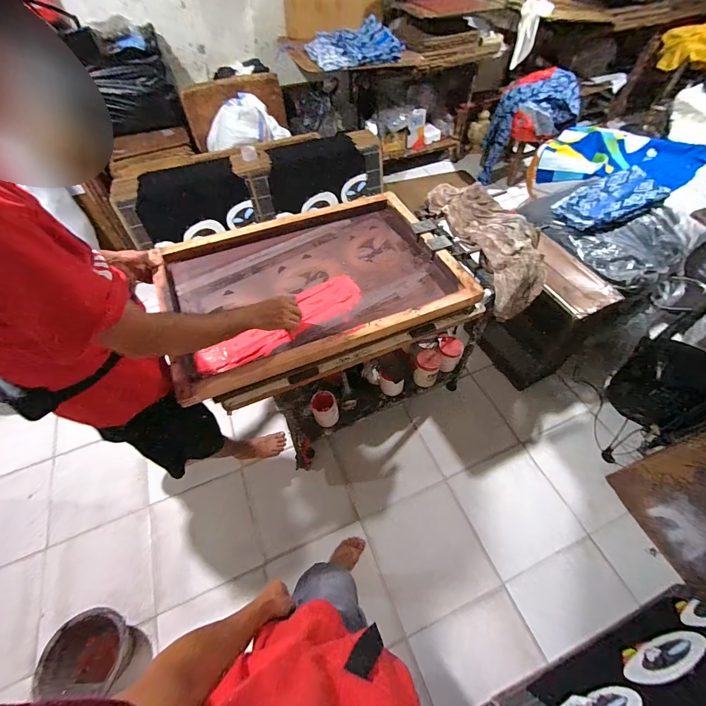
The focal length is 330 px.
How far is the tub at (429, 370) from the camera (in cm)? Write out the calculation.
Endpoints: (431, 348), (424, 388)
Real size ≈ 17.1 cm
Apparent size = sqrt((431 - 424)^2 + (388 - 348)^2) = 41 px
Distance = focal length * real size / apparent size = 330 * 17.1 / 41 = 137.6 cm
